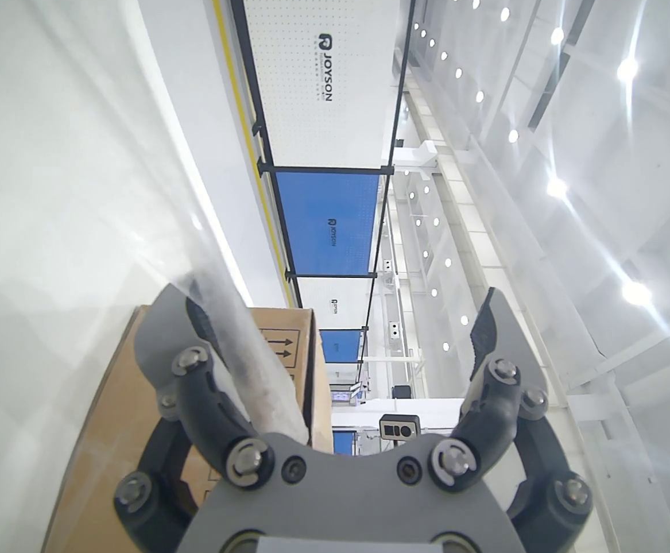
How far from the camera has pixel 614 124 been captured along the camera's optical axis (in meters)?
3.746

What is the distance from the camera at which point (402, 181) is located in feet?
27.251

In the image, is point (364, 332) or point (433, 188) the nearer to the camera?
point (364, 332)

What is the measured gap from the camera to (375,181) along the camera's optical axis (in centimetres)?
241.6

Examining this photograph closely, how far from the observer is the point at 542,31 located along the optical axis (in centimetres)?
464.0

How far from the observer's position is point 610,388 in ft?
13.070

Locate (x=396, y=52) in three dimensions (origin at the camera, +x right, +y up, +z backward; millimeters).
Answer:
(408, 1519, -1776)

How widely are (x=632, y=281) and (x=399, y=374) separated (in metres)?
5.116

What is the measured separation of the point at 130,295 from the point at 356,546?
27.6 centimetres

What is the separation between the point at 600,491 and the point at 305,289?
5.552 metres

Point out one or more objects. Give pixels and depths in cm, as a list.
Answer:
- blue panel (328, 221): 279.7 cm
- white table (63, 174): 18.4 cm
- cardboard box (92, 434): 20.1 cm

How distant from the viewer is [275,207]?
9.199 ft

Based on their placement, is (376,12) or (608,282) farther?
(608,282)

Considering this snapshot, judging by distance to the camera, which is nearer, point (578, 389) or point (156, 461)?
point (156, 461)

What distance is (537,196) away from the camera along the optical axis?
5.409m

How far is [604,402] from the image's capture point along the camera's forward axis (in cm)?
407.9

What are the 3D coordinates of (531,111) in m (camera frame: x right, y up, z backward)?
(4.014, 3.400, -5.181)

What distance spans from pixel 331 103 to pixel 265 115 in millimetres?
514
